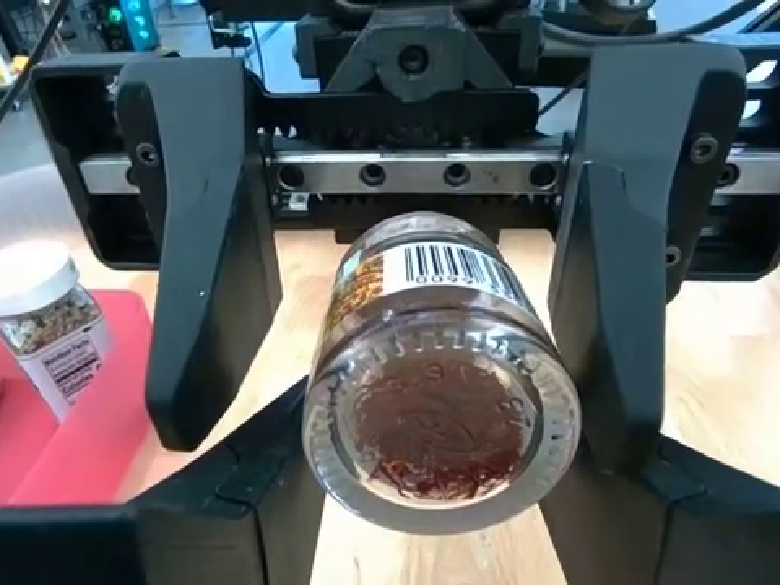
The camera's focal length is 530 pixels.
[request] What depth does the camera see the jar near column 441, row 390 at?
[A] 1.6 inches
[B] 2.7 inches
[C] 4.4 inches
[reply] [B]
